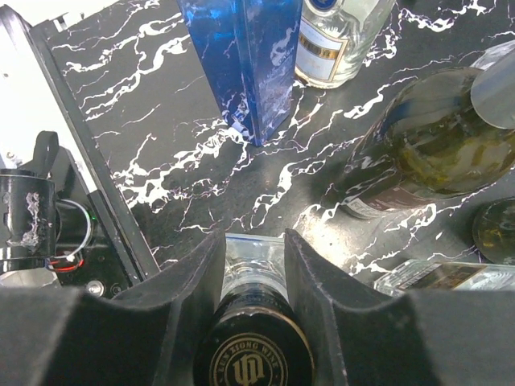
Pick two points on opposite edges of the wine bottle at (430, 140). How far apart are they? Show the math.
Actual size ≈ 7.1 cm
Endpoints: (415, 81), (446, 198)
Size in pixels = √((446 - 415)² + (198 - 81)²) = 121 px
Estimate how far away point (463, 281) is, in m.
0.211
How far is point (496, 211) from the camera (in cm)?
32.3
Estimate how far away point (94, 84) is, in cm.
39.6
